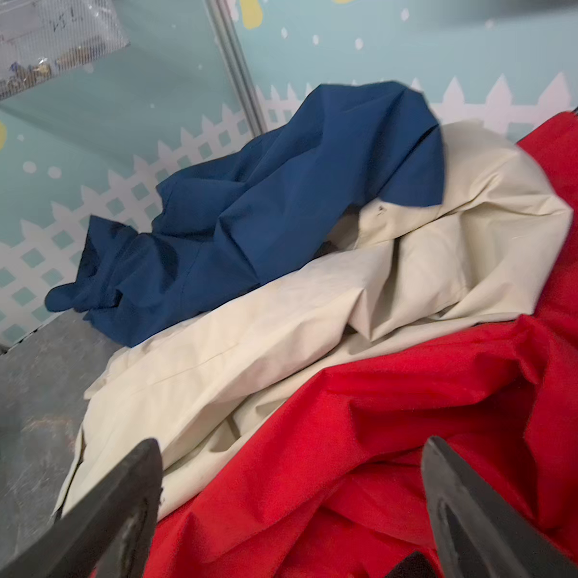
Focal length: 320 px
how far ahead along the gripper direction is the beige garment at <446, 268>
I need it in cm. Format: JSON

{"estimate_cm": 19.5}

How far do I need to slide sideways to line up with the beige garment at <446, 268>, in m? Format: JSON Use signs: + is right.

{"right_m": 0.132}

